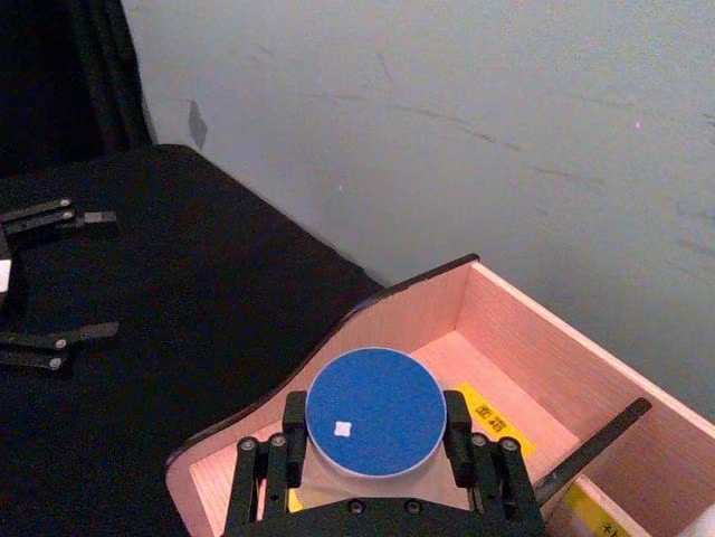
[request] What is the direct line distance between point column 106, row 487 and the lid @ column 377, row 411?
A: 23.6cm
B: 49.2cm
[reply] A
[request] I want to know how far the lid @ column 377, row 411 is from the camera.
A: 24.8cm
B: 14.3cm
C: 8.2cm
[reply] B
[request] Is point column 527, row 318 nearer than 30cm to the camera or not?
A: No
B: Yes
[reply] B
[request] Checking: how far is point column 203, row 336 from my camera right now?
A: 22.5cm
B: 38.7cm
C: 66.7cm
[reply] B
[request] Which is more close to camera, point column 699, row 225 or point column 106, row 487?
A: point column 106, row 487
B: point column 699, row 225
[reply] B
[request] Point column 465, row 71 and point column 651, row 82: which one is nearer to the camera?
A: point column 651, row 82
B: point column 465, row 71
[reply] A
